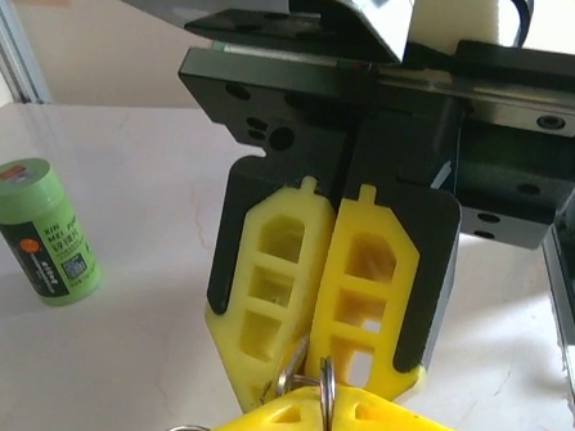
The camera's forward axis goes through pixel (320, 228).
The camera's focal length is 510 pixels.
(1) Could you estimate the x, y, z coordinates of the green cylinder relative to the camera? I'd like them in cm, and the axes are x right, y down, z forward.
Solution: -20.0, -2.1, 34.0
